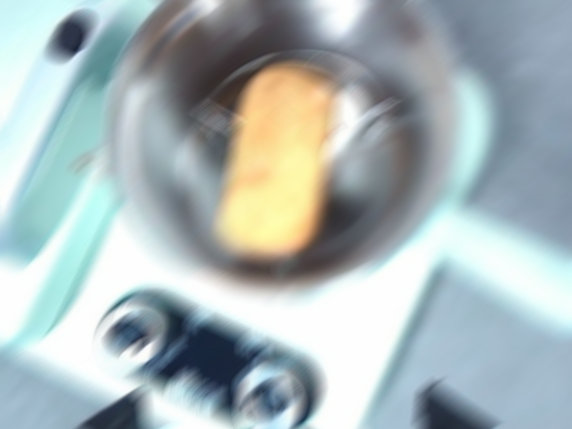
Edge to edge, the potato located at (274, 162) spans 4.3 cm.
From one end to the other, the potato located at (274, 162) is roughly 8.8 cm.
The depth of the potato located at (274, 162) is 25.1 cm.
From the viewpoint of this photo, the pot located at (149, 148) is 26.5 cm away.
